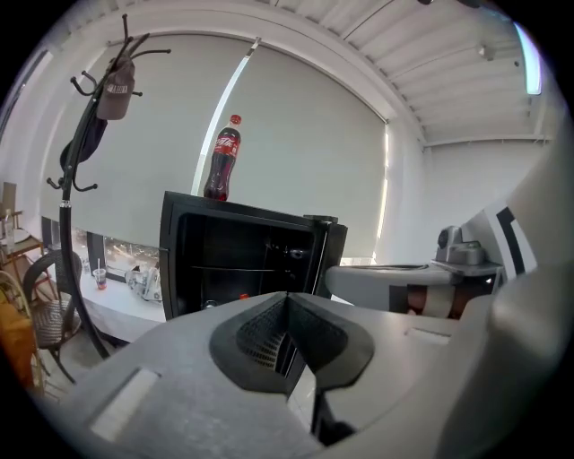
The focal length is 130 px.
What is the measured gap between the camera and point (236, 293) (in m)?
0.590

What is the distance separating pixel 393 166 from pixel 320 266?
5.654ft

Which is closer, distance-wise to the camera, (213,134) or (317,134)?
(213,134)

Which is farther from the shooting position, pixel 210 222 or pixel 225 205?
pixel 210 222

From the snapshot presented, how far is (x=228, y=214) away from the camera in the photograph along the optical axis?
0.831 feet

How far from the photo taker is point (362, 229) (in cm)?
125.6

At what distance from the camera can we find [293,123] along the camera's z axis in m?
0.839

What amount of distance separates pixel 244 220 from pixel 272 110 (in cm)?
94.4

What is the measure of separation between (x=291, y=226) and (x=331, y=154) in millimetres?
967

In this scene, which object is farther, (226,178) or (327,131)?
(327,131)

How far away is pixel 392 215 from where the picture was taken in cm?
128.3

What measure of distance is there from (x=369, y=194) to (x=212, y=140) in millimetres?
1417

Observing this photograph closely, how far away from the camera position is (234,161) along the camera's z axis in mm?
314

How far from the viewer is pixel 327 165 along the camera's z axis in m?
0.995

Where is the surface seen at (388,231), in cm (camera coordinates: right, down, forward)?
(113.1, 4.5, 130.1)

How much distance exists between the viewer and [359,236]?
1242mm

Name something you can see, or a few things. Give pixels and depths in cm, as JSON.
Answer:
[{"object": "bottle", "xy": [222, 160], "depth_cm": 28.7}, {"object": "fridge", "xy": [243, 261], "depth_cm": 59.0}]

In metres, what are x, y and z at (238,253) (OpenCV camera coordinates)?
(-0.217, 0.113, 0.575)
